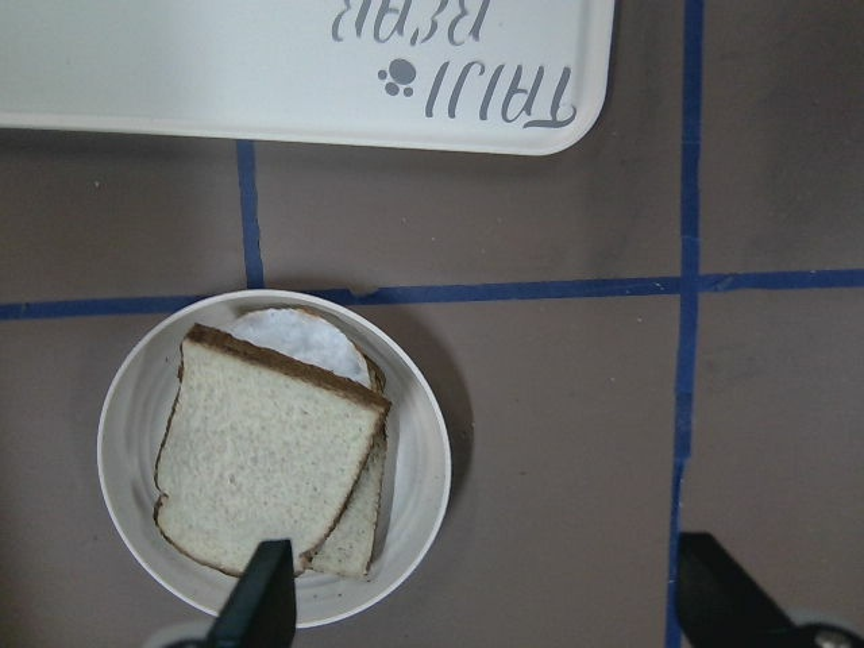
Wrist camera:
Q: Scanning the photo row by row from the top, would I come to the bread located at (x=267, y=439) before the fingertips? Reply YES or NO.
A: YES
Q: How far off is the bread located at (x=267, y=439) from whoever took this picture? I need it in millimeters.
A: 331 mm
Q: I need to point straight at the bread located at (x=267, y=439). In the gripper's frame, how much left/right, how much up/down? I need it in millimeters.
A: left by 100 mm, down by 22 mm
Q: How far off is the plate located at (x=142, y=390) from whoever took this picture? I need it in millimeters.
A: 357 mm
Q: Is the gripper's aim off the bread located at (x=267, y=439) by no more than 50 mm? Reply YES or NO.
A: NO
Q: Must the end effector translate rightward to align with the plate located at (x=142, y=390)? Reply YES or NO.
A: NO
